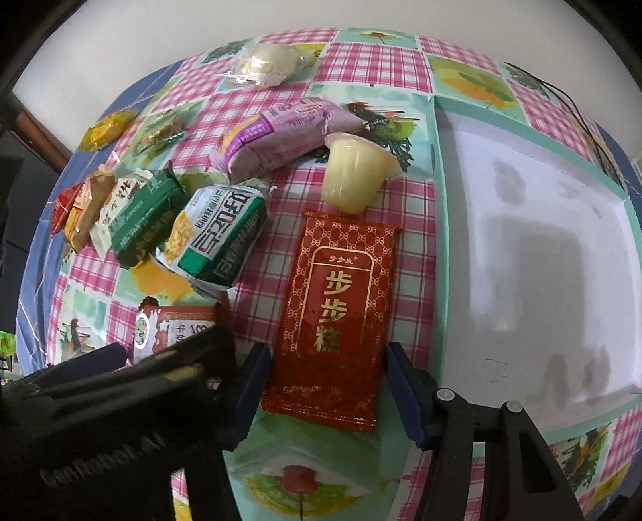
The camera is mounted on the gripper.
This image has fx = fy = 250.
I'd like the distance from the camera to the spot at pixel column 496, row 142. In inches, please. Depth: 6.0 inches.
Which of the spot at pixel column 424, row 386 and the spot at pixel column 286, row 352 is at the greater distance from the camera? I think the spot at pixel column 286, row 352.
Give the depth of the spot at pixel column 357, row 384 relative to the camera. In inches, please. Its depth is about 4.3 inches.
Which is the more faraway one, the spot at pixel column 255, row 159 or the spot at pixel column 215, row 364? The more distant is the spot at pixel column 255, row 159.
